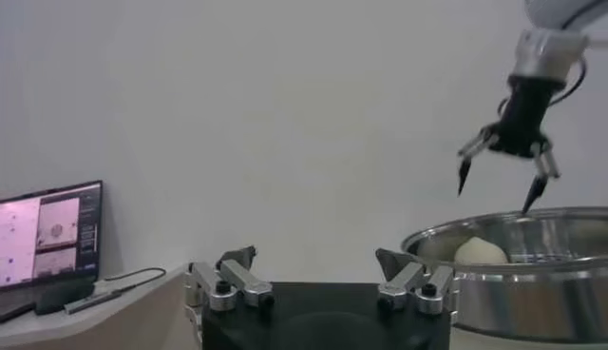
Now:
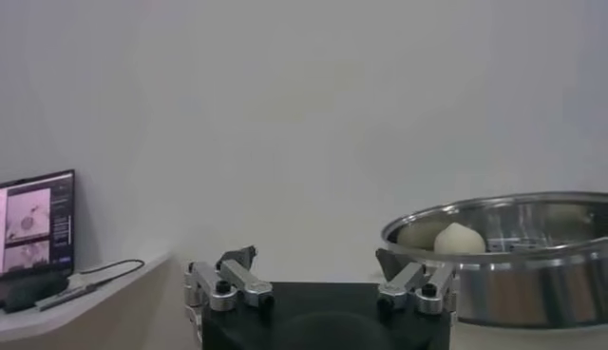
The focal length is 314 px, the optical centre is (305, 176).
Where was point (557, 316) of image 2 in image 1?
[585, 330]
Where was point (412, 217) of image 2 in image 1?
[432, 230]
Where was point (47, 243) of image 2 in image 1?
[74, 250]
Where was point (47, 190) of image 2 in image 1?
[76, 200]
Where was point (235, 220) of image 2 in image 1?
[253, 231]
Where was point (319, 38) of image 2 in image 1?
[338, 56]
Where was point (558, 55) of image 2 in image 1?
[578, 71]
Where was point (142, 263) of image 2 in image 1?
[163, 272]
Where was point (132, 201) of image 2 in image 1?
[155, 211]
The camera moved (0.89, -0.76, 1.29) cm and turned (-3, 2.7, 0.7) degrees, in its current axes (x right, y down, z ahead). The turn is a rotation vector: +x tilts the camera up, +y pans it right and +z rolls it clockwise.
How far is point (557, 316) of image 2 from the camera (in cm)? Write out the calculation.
Match in image 1: (585, 330)
Lens distortion: small
Corrected for the turn = (585, 330) rotated by (3, -2.7, -0.7) degrees = (555, 302)
Disparity in y = 302 − 316 = -14 px
Pixels from centre = 302 − 176 = 126 px
Depth = (focal length × move down − pixels from centre × move ahead) / disparity = (314 × (-0.76) − 126 × 1.29) / (-14) = (-238.64 − 162.54) / (-14) = -401.18 / (-14) = 28.7 cm
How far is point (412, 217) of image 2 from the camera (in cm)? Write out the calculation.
Match in image 1: (432, 230)
Lens distortion: small
Corrected for the turn = (432, 230) rotated by (3, -2.7, -0.7) degrees = (415, 211)
Disparity in y = 211 − 217 = -6 px, too small to triangulate
Estimated depth ≈ 54.0 cm
